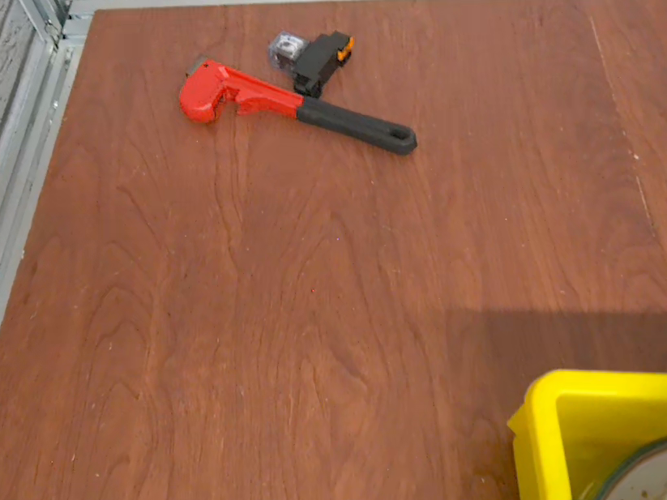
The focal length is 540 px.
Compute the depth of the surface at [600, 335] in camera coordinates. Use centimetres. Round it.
41 centimetres.
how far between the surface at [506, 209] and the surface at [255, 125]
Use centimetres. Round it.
23 centimetres.
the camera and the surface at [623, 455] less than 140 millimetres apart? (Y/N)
N.
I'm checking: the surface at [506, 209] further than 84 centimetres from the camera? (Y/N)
N.
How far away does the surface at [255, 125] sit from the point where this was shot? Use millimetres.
503 millimetres.
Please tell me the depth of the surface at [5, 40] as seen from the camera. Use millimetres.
552 millimetres.
